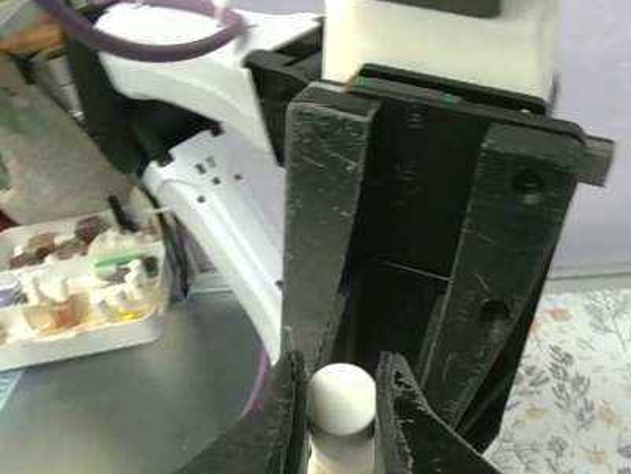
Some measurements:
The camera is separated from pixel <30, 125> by 933 mm.
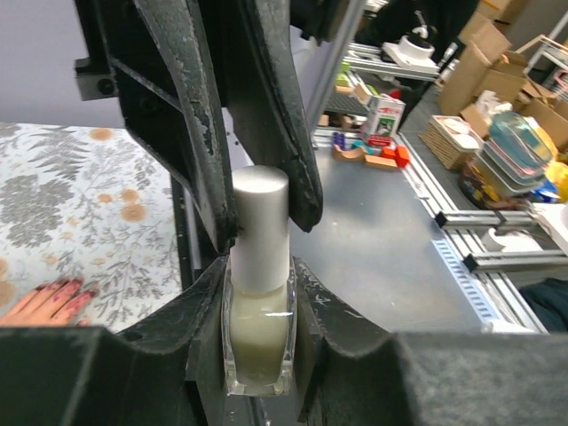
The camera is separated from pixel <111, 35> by 120 mm.
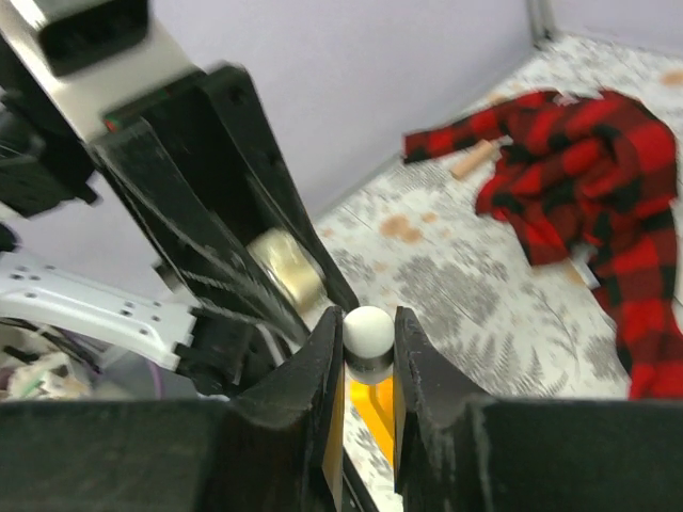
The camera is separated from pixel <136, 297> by 511 mm.
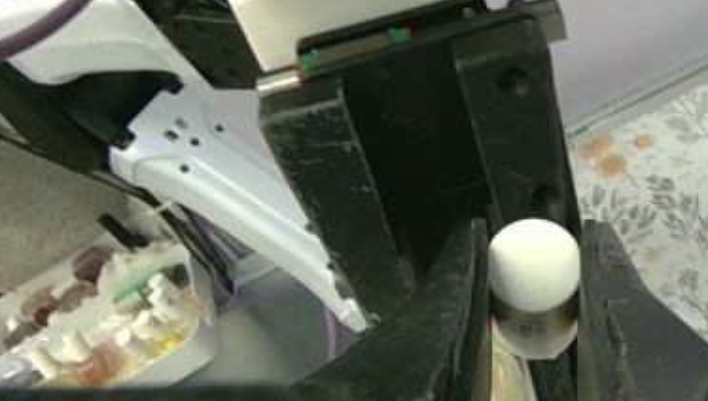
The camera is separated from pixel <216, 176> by 544 mm.
